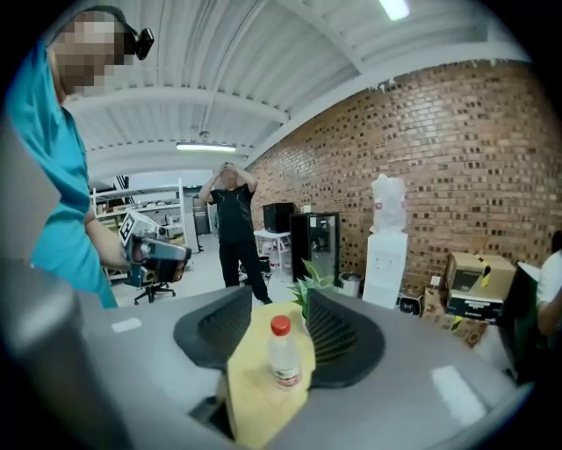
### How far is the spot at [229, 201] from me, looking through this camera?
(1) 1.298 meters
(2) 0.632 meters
1

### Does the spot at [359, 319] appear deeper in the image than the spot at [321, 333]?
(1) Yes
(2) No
2

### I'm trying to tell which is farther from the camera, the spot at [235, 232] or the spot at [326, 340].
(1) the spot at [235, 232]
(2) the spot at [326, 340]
1

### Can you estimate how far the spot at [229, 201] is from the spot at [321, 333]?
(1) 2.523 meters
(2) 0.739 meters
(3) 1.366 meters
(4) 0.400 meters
3

